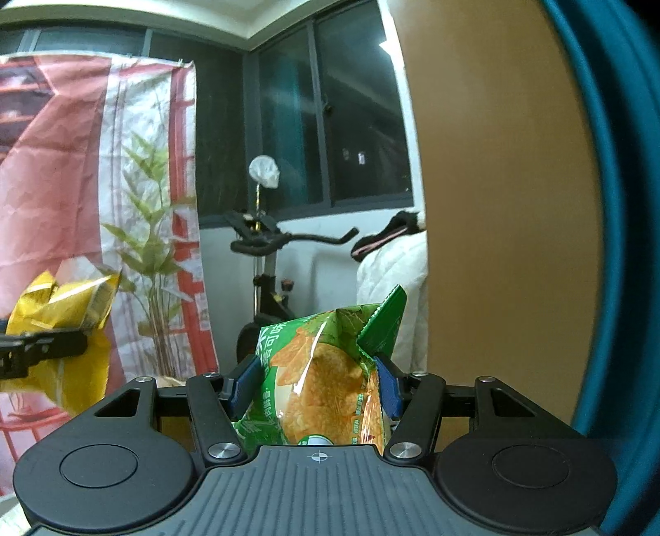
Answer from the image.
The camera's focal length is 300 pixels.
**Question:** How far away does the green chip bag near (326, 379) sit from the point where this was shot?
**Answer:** ~12.1 cm

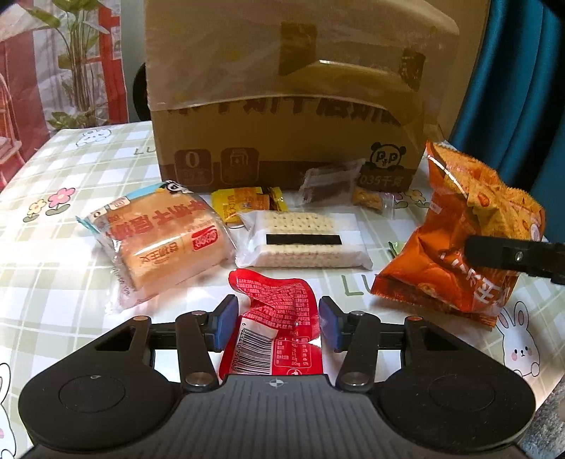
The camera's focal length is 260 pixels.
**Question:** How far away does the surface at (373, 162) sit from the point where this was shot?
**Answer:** ~26.8 cm

